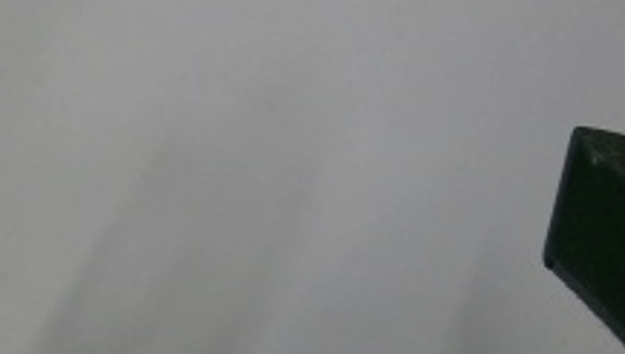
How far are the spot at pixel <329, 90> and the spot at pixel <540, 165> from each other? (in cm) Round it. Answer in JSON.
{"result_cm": 6}
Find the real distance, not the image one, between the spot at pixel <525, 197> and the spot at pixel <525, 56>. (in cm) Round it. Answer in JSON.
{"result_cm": 4}
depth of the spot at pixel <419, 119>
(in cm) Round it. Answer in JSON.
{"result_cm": 18}
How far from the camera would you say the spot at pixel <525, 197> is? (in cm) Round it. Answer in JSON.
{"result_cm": 18}
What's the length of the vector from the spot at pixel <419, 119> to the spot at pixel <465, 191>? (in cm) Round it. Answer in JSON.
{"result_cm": 2}
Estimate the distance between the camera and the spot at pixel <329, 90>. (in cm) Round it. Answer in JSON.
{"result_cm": 17}
